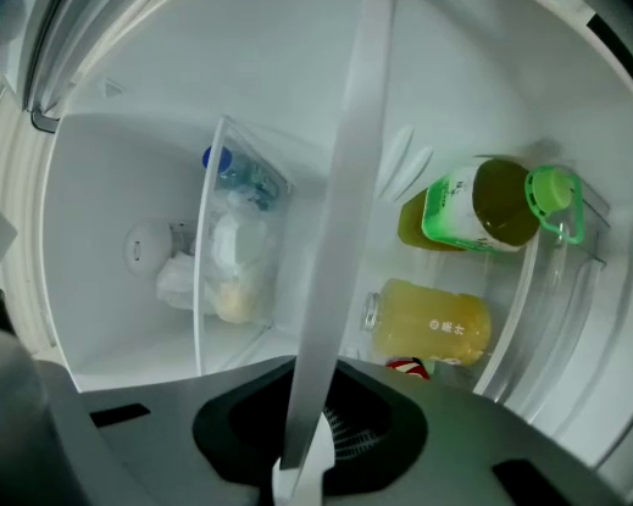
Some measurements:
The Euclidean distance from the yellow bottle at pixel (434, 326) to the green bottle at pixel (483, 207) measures 0.137 metres.
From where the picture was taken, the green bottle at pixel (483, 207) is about 0.131 metres away.
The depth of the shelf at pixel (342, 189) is 0.056 metres.
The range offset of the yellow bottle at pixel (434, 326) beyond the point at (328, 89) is 0.047 metres.
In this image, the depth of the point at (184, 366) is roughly 0.282 metres.
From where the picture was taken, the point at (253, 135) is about 0.230 metres away.
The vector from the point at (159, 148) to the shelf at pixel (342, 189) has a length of 0.412 metres.
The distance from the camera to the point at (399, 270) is 0.424 metres.
